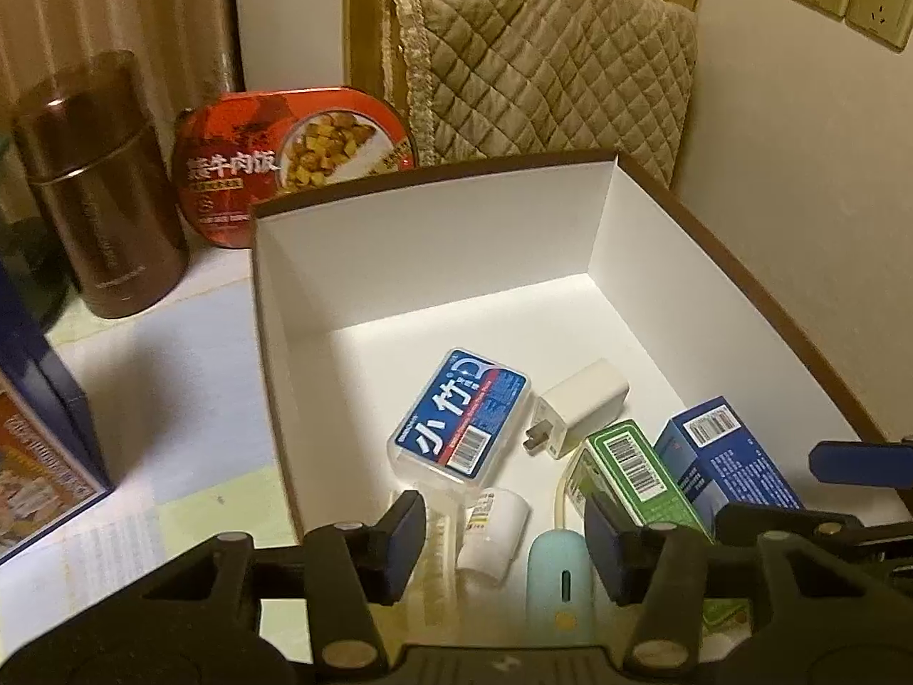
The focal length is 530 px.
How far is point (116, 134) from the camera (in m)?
0.265
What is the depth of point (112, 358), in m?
0.322
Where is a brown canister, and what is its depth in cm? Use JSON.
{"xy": [83, 127], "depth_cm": 24.1}
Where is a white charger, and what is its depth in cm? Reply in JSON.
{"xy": [582, 404], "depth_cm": 29.3}
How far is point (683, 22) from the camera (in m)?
0.530
